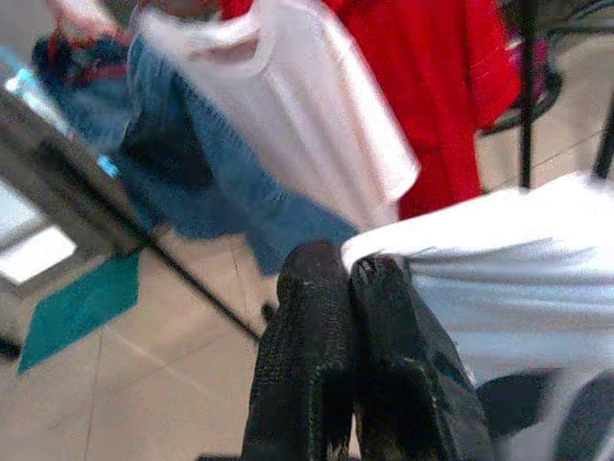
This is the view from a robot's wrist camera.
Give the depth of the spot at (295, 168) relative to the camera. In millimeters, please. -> 591 millimeters
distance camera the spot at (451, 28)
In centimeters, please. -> 42.7 centimeters
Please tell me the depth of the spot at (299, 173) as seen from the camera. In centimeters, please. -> 59.5 centimeters
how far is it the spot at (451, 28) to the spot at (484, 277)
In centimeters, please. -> 42.5 centimeters
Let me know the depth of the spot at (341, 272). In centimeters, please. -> 7.8 centimeters
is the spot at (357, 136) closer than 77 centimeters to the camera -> yes
